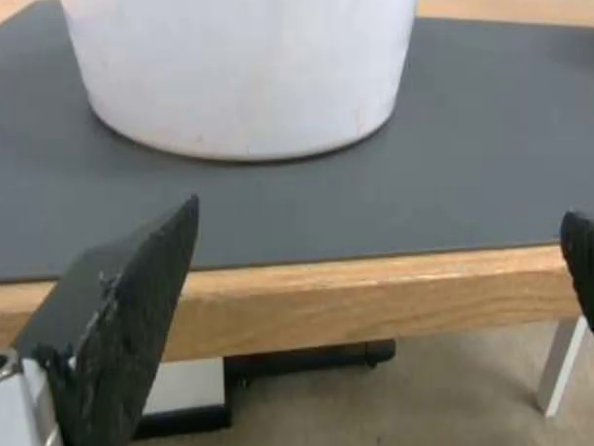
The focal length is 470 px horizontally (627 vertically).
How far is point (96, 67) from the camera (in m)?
0.248
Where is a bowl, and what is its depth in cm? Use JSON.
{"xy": [235, 21], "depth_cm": 21.3}
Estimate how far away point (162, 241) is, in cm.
10.8
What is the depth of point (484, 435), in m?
1.186
